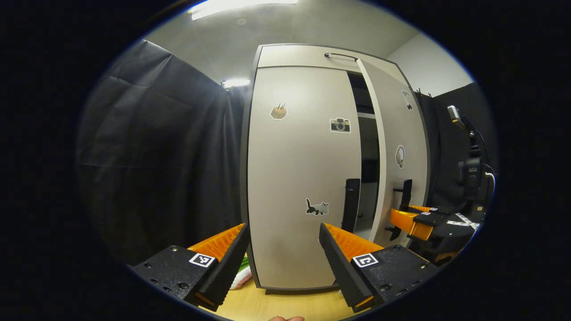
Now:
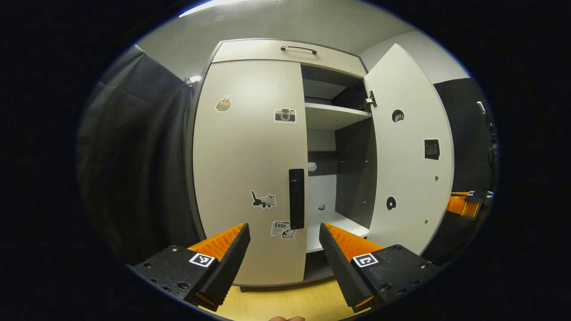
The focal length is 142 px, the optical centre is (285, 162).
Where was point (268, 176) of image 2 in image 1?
[324, 184]
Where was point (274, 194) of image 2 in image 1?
[327, 202]
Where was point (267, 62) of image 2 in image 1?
[315, 69]
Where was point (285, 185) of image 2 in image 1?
[341, 194]
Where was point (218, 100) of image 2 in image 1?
[272, 107]
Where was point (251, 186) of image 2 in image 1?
[307, 194]
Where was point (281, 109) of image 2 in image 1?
[336, 118]
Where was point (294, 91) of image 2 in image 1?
[345, 100]
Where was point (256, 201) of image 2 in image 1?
[310, 209]
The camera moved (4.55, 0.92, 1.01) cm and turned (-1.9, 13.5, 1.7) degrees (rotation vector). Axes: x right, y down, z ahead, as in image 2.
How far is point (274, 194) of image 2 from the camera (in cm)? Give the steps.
Same point in image 1: (327, 202)
Lens distortion: too large to triangulate
Depth by eye ≈ 27.9 cm
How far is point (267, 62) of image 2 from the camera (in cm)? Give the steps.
Same point in image 1: (315, 69)
Lens distortion: too large to triangulate
Depth by eye ≈ 27.2 cm
